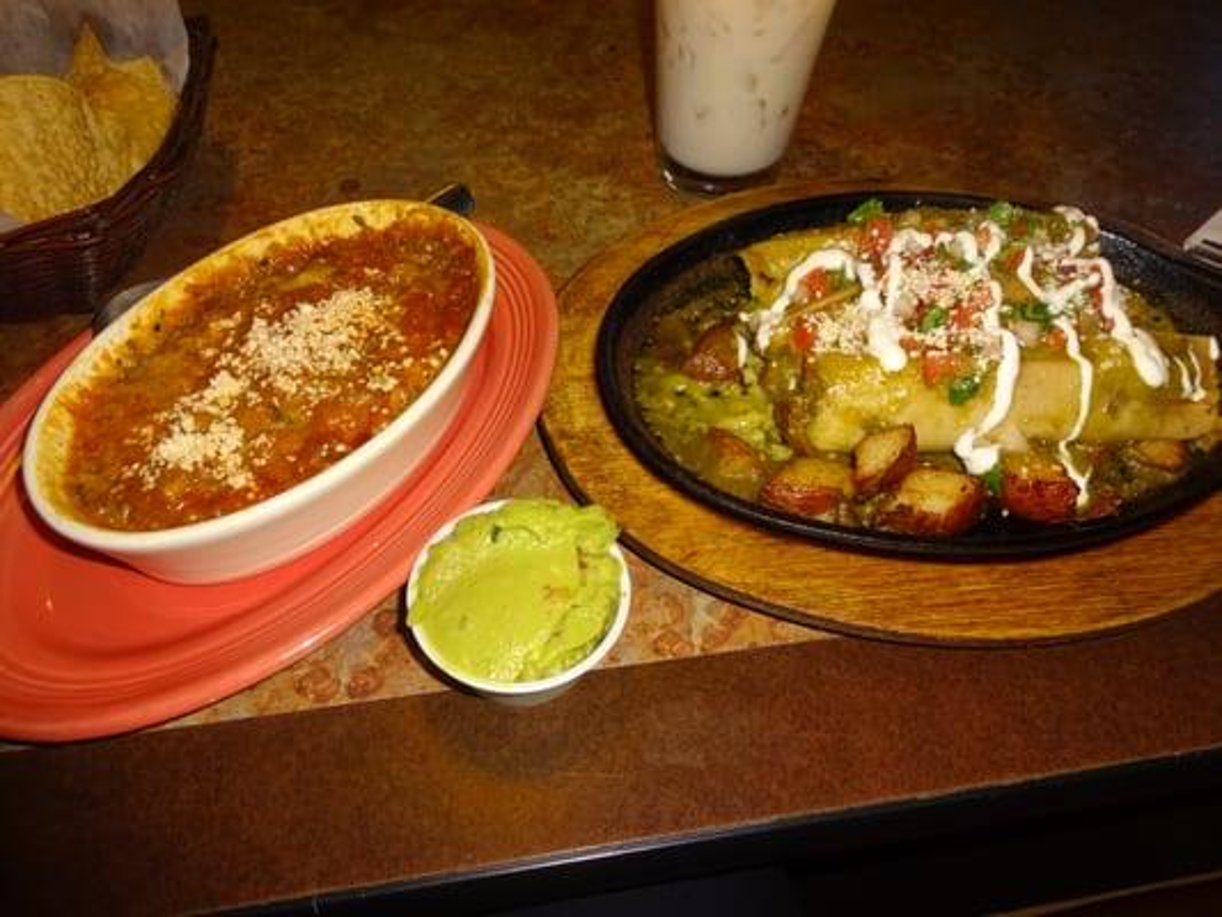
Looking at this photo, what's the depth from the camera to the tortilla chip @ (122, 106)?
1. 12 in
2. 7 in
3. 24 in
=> 3. 24 in
